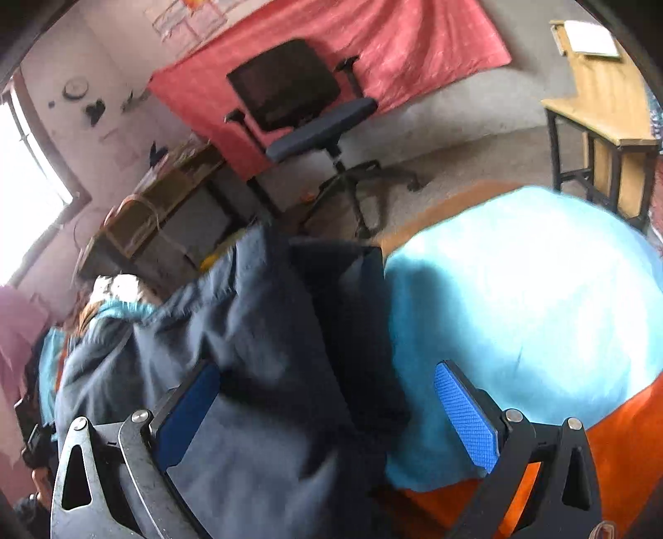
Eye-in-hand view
Input: farther from camera: the surface at (487, 267) than the surface at (184, 418)?
a: No
b: Yes
Output: b
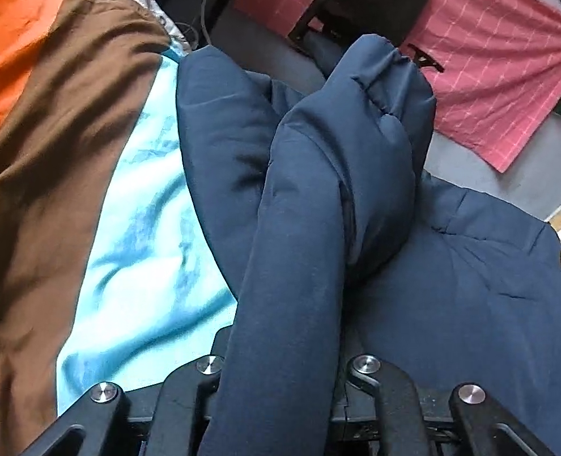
Input: farther from camera: the surface at (8, 288) than the surface at (489, 54)?
a: Yes
b: No
Output: b
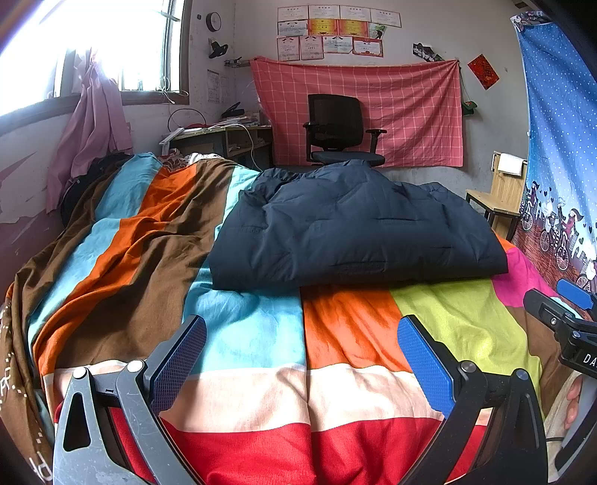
Input: farther from camera: the surface at (485, 268) than the surface at (200, 388)?
a: Yes
b: No
Output: a
